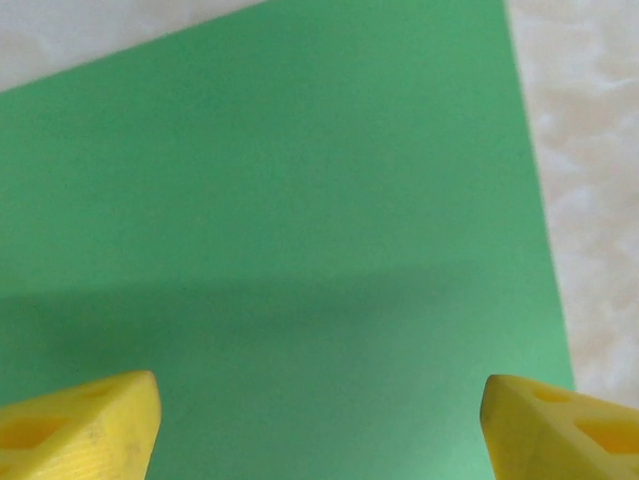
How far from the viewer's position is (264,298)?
0.103m

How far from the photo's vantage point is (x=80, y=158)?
0.085m

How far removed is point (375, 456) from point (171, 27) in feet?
0.402

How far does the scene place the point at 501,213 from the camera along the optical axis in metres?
0.117

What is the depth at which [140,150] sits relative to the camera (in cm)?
8.8

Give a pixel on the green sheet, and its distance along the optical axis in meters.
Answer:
(270,245), 0.101 meters

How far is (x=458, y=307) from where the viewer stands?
120 millimetres

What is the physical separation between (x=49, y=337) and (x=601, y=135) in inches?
5.91

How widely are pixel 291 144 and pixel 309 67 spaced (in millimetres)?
17

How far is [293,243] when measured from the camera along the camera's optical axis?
0.102 metres

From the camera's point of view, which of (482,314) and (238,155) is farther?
(482,314)

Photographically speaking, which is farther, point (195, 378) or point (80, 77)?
point (195, 378)

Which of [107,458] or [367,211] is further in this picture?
[367,211]

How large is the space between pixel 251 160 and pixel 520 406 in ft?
0.239

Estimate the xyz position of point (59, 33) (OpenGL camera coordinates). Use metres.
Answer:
(-0.049, 0.039, -0.079)

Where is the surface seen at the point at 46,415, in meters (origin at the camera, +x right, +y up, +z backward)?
(-0.046, -0.030, -0.071)

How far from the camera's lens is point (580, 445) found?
62 mm

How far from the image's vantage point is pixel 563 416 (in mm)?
71
